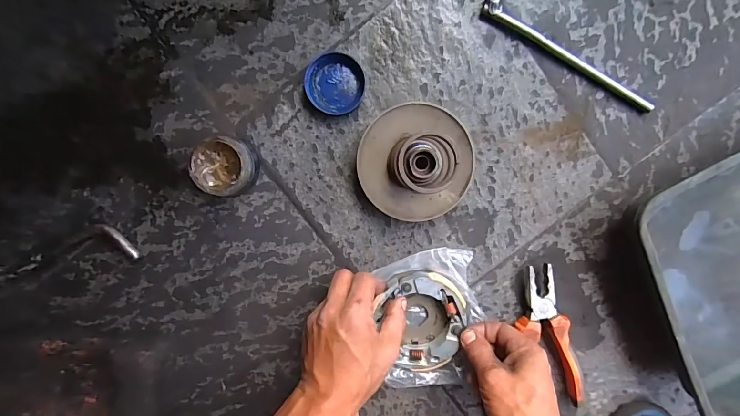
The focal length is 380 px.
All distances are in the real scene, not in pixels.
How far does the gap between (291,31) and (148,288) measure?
12.59 inches

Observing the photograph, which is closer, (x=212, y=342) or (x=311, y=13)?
(x=311, y=13)

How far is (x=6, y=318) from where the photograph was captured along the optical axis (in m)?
0.407

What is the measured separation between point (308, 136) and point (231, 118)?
0.083m

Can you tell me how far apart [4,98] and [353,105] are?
364 millimetres

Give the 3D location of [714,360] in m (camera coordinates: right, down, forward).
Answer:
(0.402, 0.178, 0.437)

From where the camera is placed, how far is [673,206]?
40.8cm

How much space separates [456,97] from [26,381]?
54.2cm

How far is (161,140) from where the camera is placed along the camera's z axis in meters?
0.397

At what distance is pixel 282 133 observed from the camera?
400 millimetres

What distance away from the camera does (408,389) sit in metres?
0.444

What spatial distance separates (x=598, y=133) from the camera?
0.410 metres

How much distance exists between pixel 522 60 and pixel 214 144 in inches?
13.16

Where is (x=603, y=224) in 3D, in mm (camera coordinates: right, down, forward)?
(264, 19, 424)

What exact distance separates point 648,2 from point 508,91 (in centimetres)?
16.9

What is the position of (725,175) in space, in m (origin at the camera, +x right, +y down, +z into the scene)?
(0.383, -0.035, 0.405)

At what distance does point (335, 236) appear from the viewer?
41.6 centimetres

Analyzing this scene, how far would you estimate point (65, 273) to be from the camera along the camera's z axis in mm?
411

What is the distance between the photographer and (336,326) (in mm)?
339
